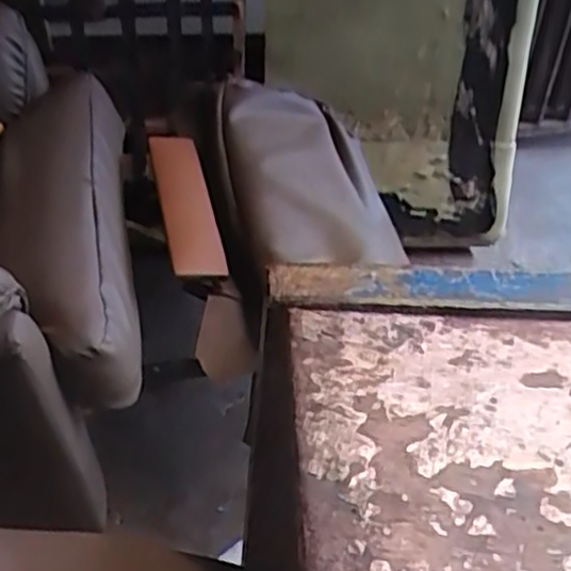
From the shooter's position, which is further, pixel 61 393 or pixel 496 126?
pixel 496 126

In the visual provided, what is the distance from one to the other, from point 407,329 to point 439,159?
3.693 ft

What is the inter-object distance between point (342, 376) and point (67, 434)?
1.821 ft

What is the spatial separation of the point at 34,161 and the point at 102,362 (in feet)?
1.450

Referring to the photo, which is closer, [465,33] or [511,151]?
[465,33]

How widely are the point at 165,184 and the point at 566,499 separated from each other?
2.965 feet

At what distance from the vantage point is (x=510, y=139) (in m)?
1.557

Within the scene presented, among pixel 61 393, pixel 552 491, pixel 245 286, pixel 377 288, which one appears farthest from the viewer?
pixel 245 286

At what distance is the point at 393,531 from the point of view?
433mm

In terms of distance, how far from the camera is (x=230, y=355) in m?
1.064

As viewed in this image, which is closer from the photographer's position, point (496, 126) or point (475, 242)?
point (496, 126)

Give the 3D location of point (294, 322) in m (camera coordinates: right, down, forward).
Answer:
(0.007, 0.027, 0.556)

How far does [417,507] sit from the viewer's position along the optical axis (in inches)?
17.56

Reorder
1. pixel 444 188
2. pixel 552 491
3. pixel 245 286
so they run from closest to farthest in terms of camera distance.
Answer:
pixel 552 491 < pixel 245 286 < pixel 444 188

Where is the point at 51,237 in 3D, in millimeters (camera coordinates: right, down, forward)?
(-332, -69, 1073)

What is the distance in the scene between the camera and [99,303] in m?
0.940

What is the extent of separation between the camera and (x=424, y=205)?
1.684 m

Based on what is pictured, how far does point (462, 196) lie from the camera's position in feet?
5.540

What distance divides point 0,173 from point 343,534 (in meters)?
0.991

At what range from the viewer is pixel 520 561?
16.79 inches

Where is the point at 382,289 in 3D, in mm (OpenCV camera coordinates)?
(75, 3, 582)

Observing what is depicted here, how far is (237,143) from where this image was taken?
128.3cm

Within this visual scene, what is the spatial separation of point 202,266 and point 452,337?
1.920 ft
